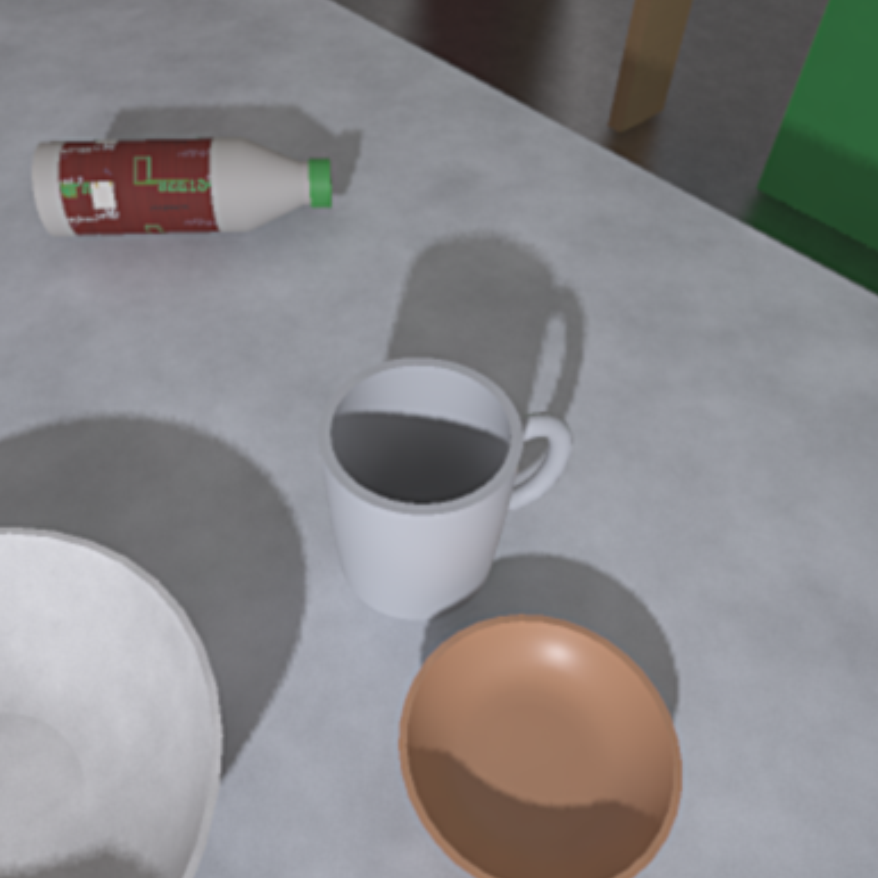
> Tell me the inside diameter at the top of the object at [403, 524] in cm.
6.8
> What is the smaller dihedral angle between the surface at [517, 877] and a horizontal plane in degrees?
49
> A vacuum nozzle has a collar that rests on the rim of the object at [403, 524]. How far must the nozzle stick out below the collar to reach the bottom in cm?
8.1
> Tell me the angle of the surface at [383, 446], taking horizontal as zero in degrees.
87
